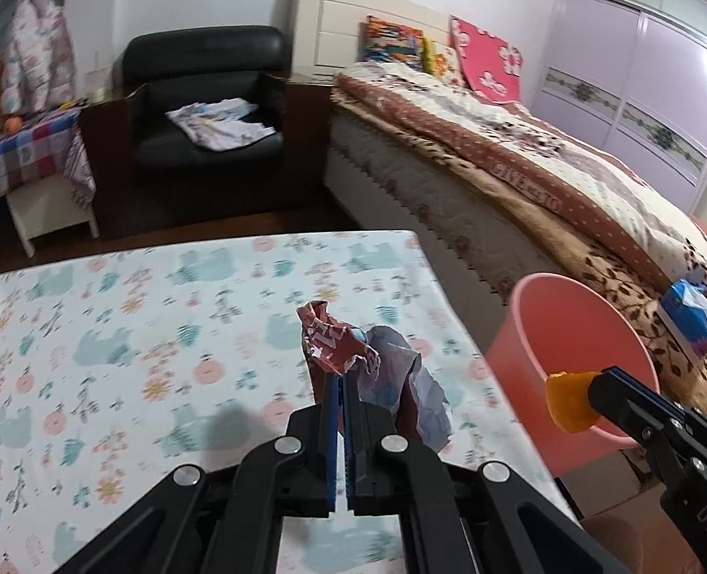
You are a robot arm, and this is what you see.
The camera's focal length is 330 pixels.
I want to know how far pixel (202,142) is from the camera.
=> 93.7 centimetres
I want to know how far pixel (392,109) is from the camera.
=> 90.6 centimetres
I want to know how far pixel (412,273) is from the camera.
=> 34.0 centimetres
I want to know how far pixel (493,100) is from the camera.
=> 168.4 centimetres
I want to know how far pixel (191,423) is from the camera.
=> 18.8 centimetres
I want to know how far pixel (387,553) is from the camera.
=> 14.5 centimetres
